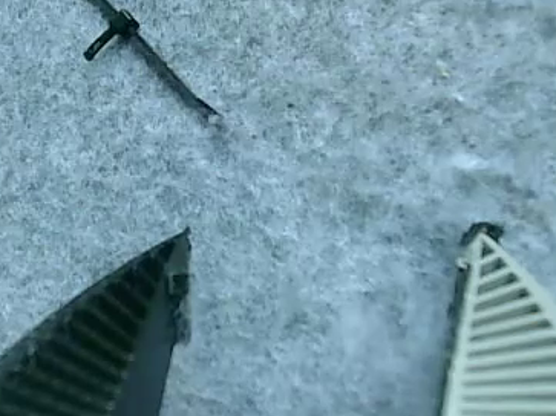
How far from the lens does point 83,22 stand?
155 mm

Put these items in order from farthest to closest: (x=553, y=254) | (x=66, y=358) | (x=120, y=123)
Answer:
(x=120, y=123) > (x=553, y=254) > (x=66, y=358)

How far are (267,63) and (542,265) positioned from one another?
0.06 m

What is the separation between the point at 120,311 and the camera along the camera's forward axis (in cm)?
10.6

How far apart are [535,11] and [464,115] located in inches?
0.88

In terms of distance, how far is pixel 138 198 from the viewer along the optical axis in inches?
5.76

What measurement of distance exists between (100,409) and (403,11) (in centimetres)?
9.1

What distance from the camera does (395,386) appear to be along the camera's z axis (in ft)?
0.42

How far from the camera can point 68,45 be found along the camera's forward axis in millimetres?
156

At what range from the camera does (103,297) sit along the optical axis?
0.356 ft

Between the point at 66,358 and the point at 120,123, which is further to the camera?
the point at 120,123

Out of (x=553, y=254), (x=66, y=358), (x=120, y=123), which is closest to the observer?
(x=66, y=358)

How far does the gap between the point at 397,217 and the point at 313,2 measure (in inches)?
1.85

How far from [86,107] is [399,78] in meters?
0.07

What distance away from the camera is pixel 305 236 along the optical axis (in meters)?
0.14

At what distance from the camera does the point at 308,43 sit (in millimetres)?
139

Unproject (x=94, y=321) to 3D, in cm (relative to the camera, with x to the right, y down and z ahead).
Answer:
(-2.8, 1.7, 10.4)

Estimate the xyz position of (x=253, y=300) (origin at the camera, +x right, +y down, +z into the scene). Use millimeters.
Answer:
(-5, 18, 137)

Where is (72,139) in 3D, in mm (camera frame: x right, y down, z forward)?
(-46, -15, 152)

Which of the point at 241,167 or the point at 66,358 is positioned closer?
the point at 66,358

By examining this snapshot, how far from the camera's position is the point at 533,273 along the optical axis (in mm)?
124

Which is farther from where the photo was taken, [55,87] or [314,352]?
[55,87]

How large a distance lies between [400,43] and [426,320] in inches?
2.04
